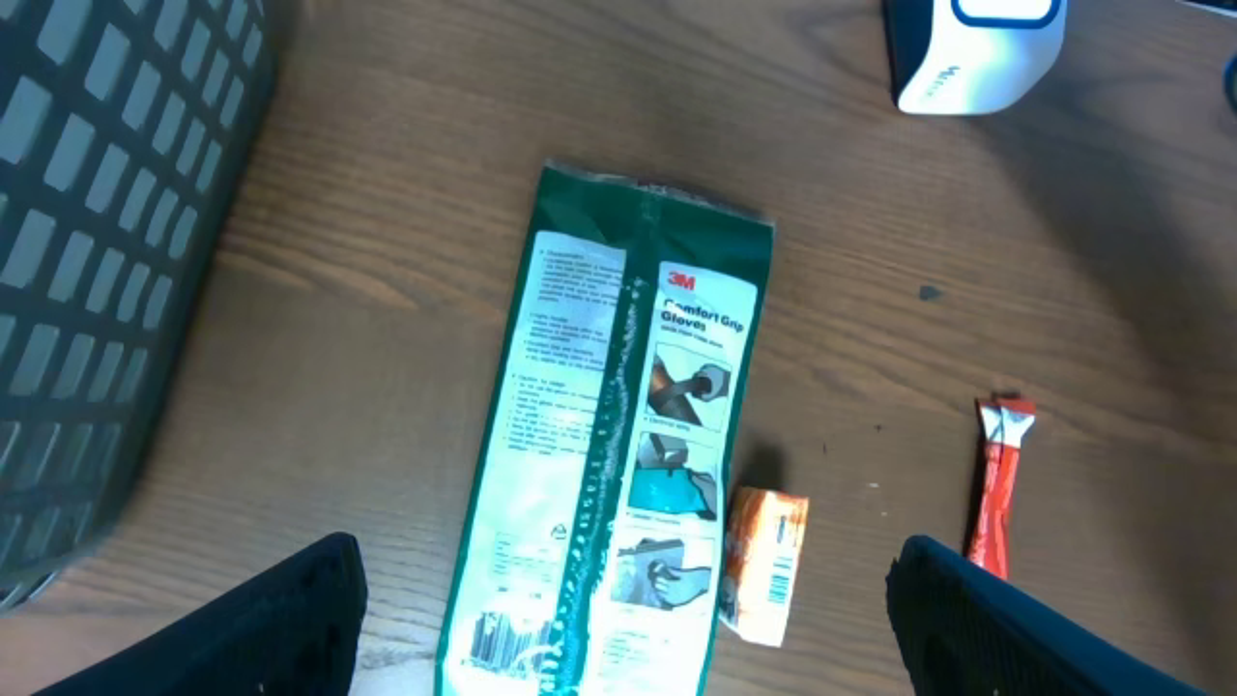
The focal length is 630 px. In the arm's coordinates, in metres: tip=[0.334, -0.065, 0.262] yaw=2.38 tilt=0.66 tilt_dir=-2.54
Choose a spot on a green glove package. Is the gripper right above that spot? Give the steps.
Green glove package: at (582, 608)
Spot straight below the gripper: (551, 498)
Offset right in the image ≈ 0.017 m
Offset up in the image ≈ -0.053 m
Image right, in the arm's axes = (cos(yaw), sin(yaw)) = (cos(2.38), sin(2.38)) = (-0.724, 0.690)
Image up, in the arm's axes = (-sin(yaw), cos(yaw)) = (-0.690, -0.724)
Move = offset right * image right + offset up * image up = 0.017 * (-0.724, 0.690) + (-0.053) * (-0.690, -0.724) = (0.024, 0.050) m
Target = tip + move = (0.334, -0.065) + (0.024, 0.050) = (0.358, -0.015) m
Length of the move = sqrt(0.024^2 + 0.050^2) = 0.055 m
Lined up (within 0.02 m)? 0.055 >= 0.02, so no
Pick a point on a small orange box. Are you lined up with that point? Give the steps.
Small orange box: at (766, 528)
Spot straight below the gripper: (551, 498)
Offset right in the image ≈ 0.109 m
Offset up in the image ≈ -0.015 m
Image right, in the arm's axes = (cos(yaw), sin(yaw)) = (cos(2.38), sin(2.38)) = (-0.724, 0.690)
Image up, in the arm's axes = (-sin(yaw), cos(yaw)) = (-0.690, -0.724)
Move = offset right * image right + offset up * image up = 0.109 * (-0.724, 0.690) + (-0.015) * (-0.690, -0.724) = (-0.069, 0.086) m
Target = tip + move = (0.334, -0.065) + (-0.069, 0.086) = (0.265, 0.021) m
Length of the move = sqrt((-0.069)^2 + 0.086^2) = 0.110 m
Lined up (within 0.02 m)? 0.110 >= 0.02, so no
